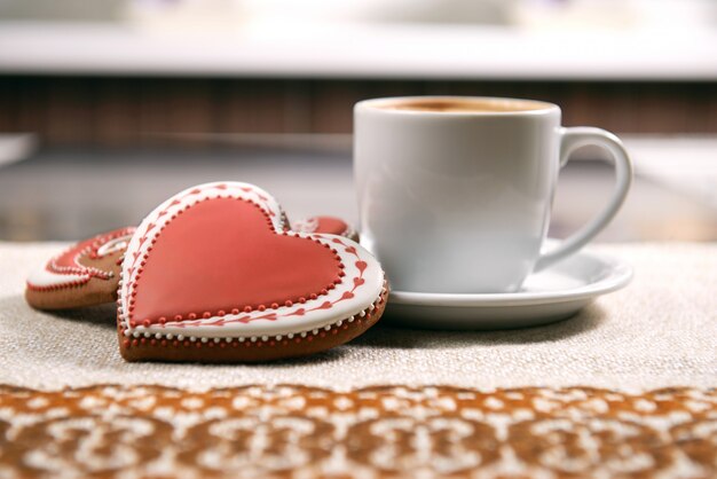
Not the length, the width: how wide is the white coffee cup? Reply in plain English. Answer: I'd say 0.099 metres.
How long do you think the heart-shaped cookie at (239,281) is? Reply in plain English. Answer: 0.087 metres or so.
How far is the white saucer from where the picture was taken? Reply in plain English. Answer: Close to 0.501 metres.
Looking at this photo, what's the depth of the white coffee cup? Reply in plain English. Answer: The depth is 0.507 metres.
